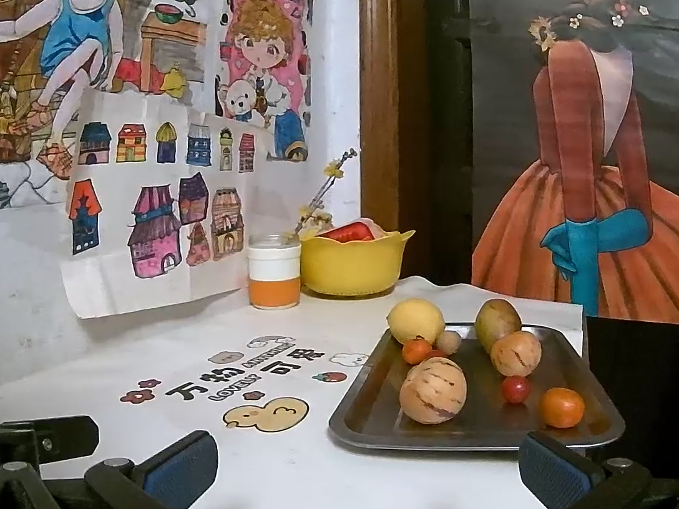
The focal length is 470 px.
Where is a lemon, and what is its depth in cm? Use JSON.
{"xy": [412, 319], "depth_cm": 49.7}
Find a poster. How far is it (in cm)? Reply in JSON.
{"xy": [600, 119], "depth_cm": 86.7}
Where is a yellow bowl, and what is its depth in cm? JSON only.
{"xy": [332, 268], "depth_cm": 72.2}
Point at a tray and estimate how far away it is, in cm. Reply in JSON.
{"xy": [367, 417], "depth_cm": 34.9}
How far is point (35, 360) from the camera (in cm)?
39.6
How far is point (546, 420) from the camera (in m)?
0.313
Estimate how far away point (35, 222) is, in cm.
38.0
